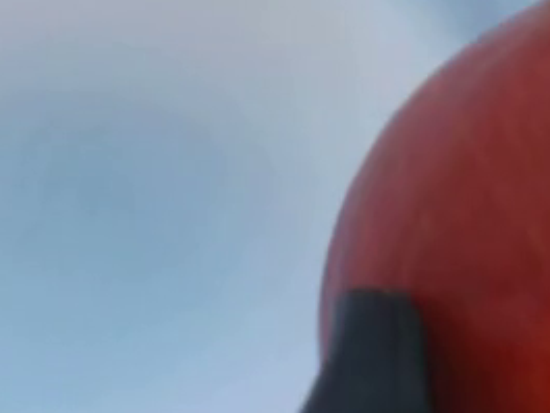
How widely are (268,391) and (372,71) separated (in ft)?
0.24

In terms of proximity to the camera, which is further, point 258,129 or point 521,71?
point 258,129

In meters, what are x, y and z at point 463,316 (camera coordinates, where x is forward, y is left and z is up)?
(0.103, -0.015, -0.009)

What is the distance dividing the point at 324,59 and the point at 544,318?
146 millimetres

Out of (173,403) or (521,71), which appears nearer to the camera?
(521,71)

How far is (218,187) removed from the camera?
0.826ft

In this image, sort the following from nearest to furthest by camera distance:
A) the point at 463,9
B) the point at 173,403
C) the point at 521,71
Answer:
the point at 521,71
the point at 463,9
the point at 173,403

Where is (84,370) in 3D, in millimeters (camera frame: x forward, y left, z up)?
(269, 40, -34)

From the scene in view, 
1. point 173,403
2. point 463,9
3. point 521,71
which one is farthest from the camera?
point 173,403

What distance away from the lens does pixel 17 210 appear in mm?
259

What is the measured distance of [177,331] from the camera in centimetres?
26.3

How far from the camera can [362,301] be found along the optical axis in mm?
109

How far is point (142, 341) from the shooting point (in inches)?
10.44

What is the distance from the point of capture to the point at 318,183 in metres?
0.25

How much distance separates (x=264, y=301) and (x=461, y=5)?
0.241 feet

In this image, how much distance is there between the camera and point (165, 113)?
0.25 metres

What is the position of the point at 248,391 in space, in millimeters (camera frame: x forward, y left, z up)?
(266, 6, -39)

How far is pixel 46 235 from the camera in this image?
260 millimetres

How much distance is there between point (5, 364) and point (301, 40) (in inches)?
3.75

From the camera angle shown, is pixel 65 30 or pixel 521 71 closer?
pixel 521 71

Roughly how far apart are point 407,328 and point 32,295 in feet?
0.57

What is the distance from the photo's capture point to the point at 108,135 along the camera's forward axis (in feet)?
0.82
